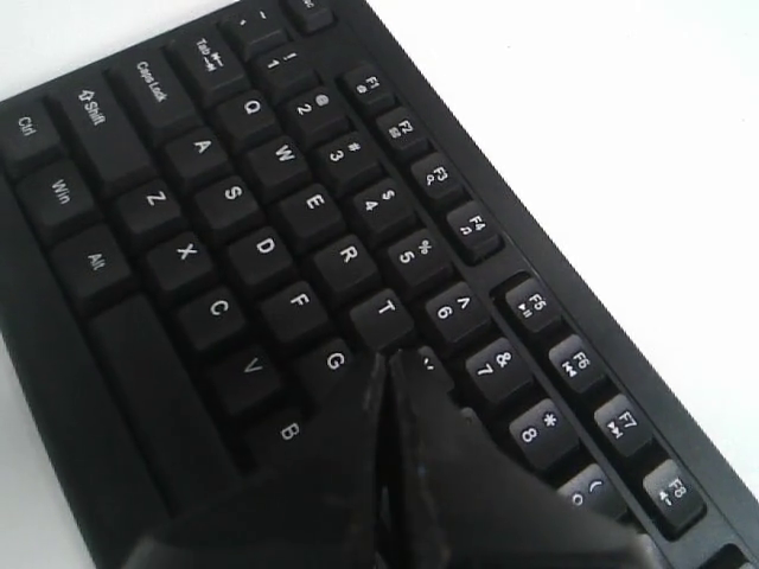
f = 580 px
how far forward must the claw go to be level with the keyboard at column 249, row 202
62 millimeters.
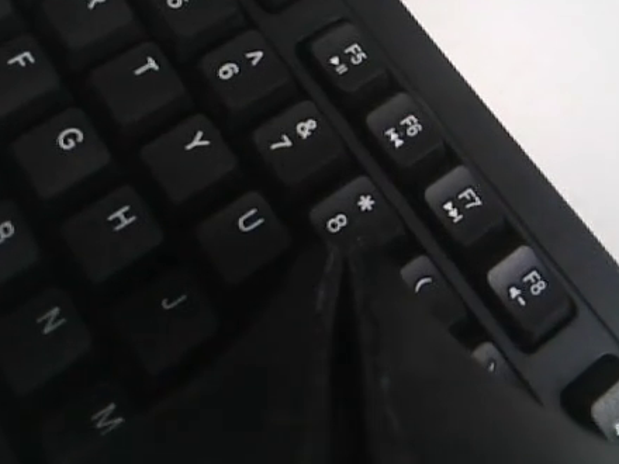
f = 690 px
how far forward must the claw go to be level with the keyboard at column 158, row 83
31 millimeters.
